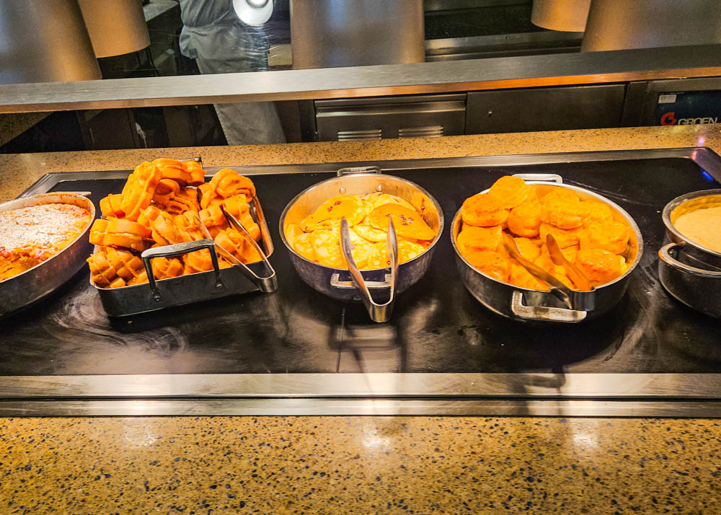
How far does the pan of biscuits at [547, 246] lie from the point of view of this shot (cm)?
I'd estimate 119 cm.
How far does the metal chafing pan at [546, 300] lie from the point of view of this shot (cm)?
I'd estimate 110 cm.
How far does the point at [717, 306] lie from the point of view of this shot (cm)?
I'd estimate 116 cm.
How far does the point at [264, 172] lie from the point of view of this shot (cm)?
I'd estimate 170 cm.
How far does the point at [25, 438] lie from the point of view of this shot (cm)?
I'd estimate 111 cm.
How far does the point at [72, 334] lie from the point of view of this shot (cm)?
I'd estimate 127 cm.
